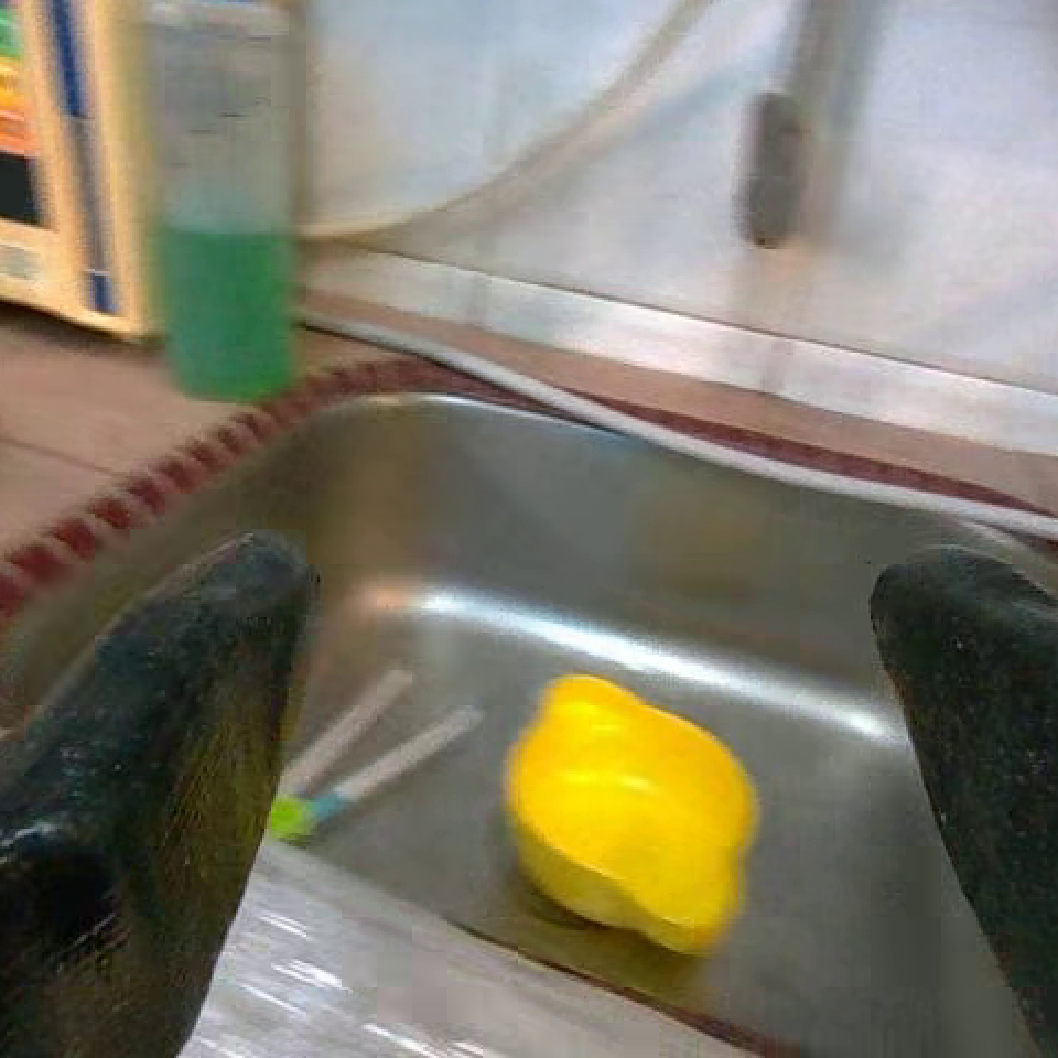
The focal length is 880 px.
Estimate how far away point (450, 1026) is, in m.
0.163
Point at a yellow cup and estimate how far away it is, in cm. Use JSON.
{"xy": [629, 805], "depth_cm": 39.3}
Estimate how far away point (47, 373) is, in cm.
43.5
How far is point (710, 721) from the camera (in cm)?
49.3
